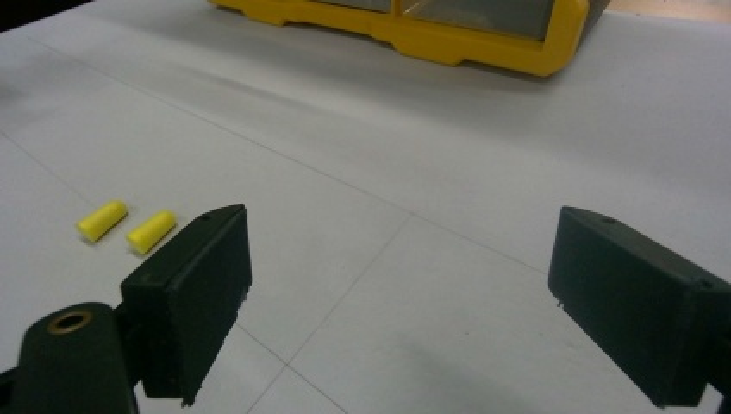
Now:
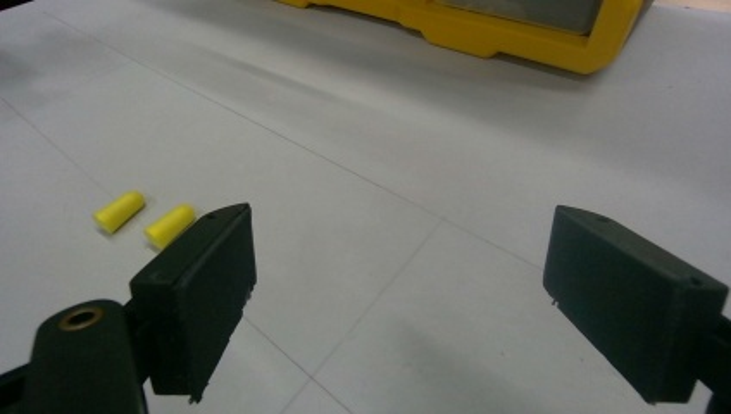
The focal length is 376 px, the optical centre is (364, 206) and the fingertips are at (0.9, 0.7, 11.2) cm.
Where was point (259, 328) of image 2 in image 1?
[246, 330]
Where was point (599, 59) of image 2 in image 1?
[555, 62]
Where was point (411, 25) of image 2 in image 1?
[382, 37]
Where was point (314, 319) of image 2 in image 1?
[301, 318]
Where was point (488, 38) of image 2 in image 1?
[454, 47]
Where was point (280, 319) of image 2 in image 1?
[267, 320]
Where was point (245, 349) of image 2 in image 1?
[233, 349]
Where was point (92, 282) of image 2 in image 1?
[76, 288]
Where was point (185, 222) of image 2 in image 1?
[166, 228]
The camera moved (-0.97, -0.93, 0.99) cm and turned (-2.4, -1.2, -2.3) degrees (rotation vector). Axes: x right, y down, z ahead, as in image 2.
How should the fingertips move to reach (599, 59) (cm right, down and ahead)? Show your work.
Match in image 1: (555, 62)
Lens distortion: small
Without the rotation = (555, 62) rotated by (2.4, 1.2, 2.3) degrees = (574, 50)
Shift in x = 574 − 599 = -25 px
Pixels from centre = 574 − 364 = 210 px
Depth = (focal length × move right − pixels from centre × move ahead) ÷ shift = (376 × (-0.97) − 210 × 0.99) ÷ (-25) = (-364.72 − 207.9) ÷ (-25) = -572.62 ÷ (-25) = 22.9 cm
Right of the camera ≈ 14.4 cm
Down from the camera ≈ -9.1 cm
From the fingertips = (right, down, depth) − fingertips = (14.4, -9.1, 22.9) − (0.9, 0.7, 11.2) = (13.5, -9.8, 11.7) cm
Between the fingers? no
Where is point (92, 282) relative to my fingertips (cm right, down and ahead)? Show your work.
Match in image 1: (76, 288)
Lens distortion: small
Without the rotation = (76, 288) rotated by (2.4, 1.2, 2.3) degrees = (88, 259)
Shift in y = 259 − 282 = -23 px
Pixels from centre = 259 − 206 = 53 px
Depth = (focal length × move down − pixels from centre × move ahead) ÷ shift = (376 × (-0.93) − 53 × 0.99) ÷ (-23) = (-349.68 − 52.47) ÷ (-23) = -402.15 ÷ (-23) = 17.5 cm
Right of the camera ≈ -12.8 cm
Down from the camera ≈ 3.6 cm
From the fingertips = (right, down, depth) − fingertips = (-12.8, 3.6, 17.5) − (0.9, 0.7, 11.2) = (-13.7, 2.9, 6.3) cm
Between the fingers? no
